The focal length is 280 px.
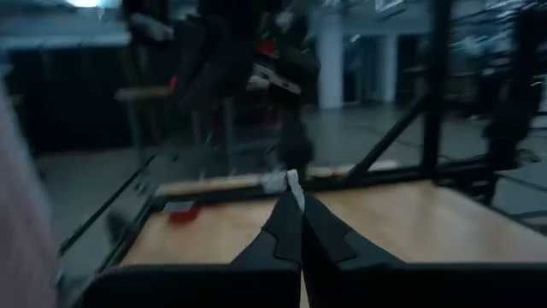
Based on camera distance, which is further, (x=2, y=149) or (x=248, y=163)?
(x=248, y=163)

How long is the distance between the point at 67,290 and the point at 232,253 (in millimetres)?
1202

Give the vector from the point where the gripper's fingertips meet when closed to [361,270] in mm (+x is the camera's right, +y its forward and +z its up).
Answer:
(6, -58, -2)

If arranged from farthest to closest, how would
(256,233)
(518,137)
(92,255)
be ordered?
(92,255) → (518,137) → (256,233)

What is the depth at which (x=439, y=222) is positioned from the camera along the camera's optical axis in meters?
0.53

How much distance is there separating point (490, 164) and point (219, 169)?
8.754ft

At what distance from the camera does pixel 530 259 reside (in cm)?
41.3

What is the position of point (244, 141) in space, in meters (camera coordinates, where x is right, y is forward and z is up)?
(-0.351, 3.199, 0.171)

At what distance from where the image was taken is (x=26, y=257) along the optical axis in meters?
0.97

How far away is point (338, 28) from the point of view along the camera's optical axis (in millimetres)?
5013

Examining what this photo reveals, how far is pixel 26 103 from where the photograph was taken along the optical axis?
4088 millimetres

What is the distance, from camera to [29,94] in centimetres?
407.2

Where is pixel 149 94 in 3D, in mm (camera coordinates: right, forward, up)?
(-1159, 2548, 572)

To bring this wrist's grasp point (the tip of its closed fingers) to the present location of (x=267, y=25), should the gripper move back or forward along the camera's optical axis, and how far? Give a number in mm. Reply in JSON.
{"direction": "forward", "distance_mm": 147}

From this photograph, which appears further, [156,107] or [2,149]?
[156,107]

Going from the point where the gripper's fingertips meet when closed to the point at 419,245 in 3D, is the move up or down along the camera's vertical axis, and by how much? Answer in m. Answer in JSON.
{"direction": "down", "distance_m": 0.132}

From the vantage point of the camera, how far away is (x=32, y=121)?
4.15 metres

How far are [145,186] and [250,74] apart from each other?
2.94 metres

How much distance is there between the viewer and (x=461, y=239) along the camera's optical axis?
47.1cm

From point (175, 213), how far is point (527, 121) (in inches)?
36.31

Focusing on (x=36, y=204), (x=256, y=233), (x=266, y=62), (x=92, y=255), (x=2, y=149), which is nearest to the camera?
(x=266, y=62)

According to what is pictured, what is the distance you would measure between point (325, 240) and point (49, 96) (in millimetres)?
5382

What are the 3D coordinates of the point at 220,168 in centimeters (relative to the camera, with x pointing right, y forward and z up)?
(-62.8, 315.3, -14.2)

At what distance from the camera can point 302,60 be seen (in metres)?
0.24

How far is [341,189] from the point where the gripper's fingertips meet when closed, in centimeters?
62.1

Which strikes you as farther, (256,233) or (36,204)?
(36,204)

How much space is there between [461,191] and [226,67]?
663mm
